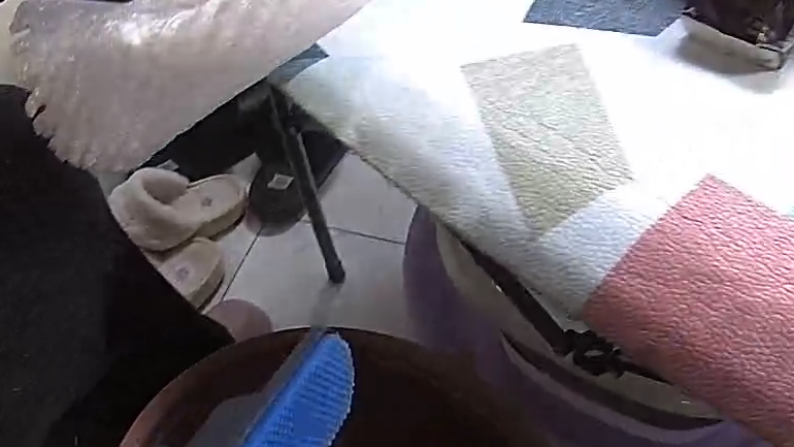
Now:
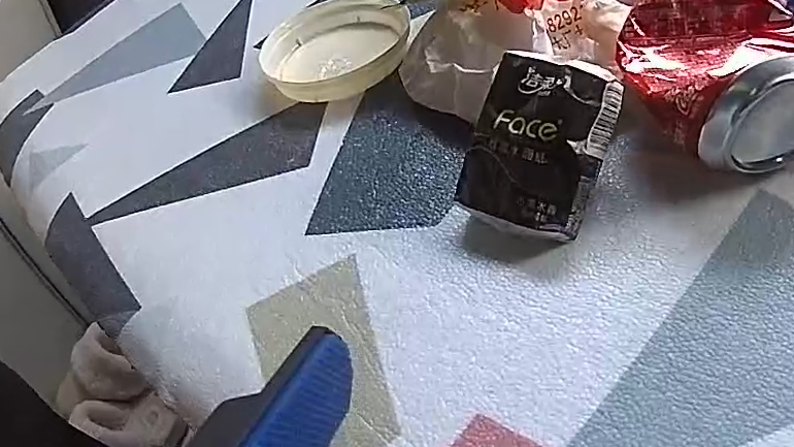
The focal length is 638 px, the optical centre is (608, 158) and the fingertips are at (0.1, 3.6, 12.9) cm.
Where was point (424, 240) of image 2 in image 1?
[644, 44]
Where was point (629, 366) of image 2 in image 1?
out of view
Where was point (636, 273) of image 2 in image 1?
out of view
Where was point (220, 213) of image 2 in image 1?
out of view
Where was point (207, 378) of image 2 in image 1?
[411, 119]
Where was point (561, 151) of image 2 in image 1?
out of view
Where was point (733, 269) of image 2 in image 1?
out of view
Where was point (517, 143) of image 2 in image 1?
out of view
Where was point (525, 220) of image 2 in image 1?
[749, 37]
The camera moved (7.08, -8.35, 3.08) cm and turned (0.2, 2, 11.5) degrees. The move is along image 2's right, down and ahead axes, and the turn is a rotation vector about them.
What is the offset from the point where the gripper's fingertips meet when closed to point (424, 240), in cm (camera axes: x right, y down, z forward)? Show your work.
Same point in image 1: (644, 44)
Lens distortion: small
Without the rotation = (644, 44) rotated by (-0.2, -2, -11.5) degrees = (599, 44)
Shift in y = 44 - 240 = -196 px
Pixels from centre = 44 - 158 = -114 px
Depth = (focal length · move down - pixels from centre · move ahead) / shift = (638 · (-8.35) - (-114) · 3.08) / (-196) = (-5327.3 - (-351.12)) / (-196) = -4976.18 / (-196) = 25.4 cm
Right of the camera ≈ -7.6 cm
Down from the camera ≈ 3.4 cm
Offset = (right, down, depth) - fingertips = (-7.6, 3.4, 25.4) - (0.1, 3.6, 12.9) = (-7.7, -0.2, 12.5) cm
Between the fingers? no
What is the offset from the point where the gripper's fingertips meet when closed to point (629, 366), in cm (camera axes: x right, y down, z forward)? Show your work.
Same point in image 1: out of view, so can't triangulate
Estimated depth ≈ 20.7 cm
Right of the camera ≈ 0.7 cm
Down from the camera ≈ 7.0 cm
Offset = (right, down, depth) - fingertips = (0.7, 7.0, 20.7) - (0.1, 3.6, 12.9) = (0.6, 3.4, 7.8) cm
Between the fingers? no
